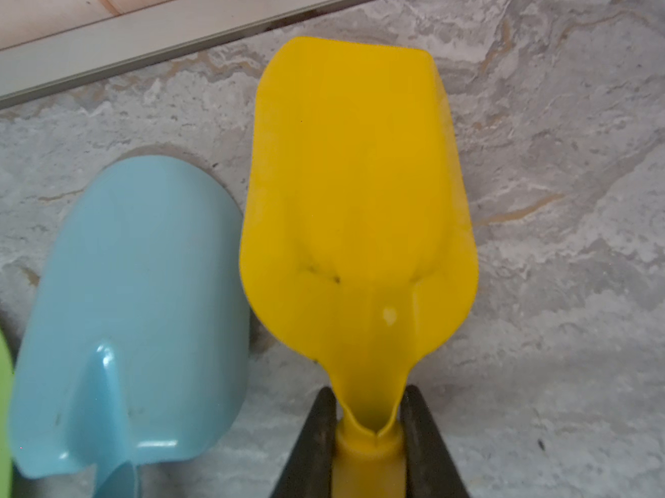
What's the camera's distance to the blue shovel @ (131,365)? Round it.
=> Roughly 9 centimeters.
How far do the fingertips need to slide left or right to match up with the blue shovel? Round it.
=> Left 7 centimeters.
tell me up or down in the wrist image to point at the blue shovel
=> Up.
